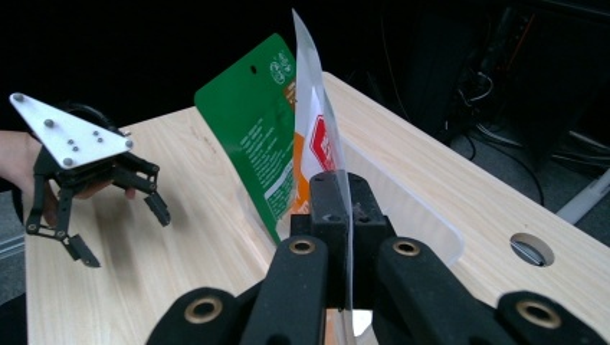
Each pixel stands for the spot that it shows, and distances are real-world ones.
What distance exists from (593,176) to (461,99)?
70.7cm

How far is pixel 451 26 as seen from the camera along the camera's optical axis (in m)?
1.254

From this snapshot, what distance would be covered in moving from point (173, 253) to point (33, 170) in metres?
0.163

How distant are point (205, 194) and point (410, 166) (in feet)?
1.045

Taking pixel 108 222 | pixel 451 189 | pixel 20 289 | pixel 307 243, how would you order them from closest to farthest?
pixel 307 243
pixel 108 222
pixel 451 189
pixel 20 289

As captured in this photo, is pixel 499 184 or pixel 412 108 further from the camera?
pixel 412 108

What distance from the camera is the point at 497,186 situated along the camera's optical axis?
0.469 meters

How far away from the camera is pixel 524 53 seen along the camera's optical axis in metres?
1.452

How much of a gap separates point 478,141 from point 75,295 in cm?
178.4

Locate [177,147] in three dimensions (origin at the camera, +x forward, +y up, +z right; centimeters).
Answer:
(52.8, 4.3, -21.4)

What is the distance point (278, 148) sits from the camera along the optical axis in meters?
0.295

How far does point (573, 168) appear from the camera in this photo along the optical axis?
4.914 ft

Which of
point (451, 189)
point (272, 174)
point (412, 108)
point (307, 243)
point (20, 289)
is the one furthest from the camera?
point (412, 108)

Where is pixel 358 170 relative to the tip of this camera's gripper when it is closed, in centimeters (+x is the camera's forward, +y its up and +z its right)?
(27.6, 0.9, 5.9)

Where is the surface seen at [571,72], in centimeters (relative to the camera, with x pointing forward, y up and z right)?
(117.7, 37.9, 101.3)

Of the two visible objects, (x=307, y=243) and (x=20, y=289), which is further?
(x=20, y=289)

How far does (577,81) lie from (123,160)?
1484mm

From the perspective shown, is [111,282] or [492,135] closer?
[111,282]

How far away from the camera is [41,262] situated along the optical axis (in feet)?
1.200

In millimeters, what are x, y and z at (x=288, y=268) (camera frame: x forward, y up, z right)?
(63, -19, -3)

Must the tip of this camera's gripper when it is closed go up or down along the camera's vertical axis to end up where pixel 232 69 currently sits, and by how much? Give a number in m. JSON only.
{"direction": "up", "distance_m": 0.089}

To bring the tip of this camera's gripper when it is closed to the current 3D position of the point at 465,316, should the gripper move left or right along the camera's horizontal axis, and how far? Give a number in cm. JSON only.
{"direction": "right", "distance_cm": 1.7}

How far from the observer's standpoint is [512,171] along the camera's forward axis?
148.2 cm

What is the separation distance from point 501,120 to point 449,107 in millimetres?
426

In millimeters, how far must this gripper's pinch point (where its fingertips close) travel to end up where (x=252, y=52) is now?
207

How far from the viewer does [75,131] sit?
280 millimetres

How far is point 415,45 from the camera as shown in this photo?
140.6 cm
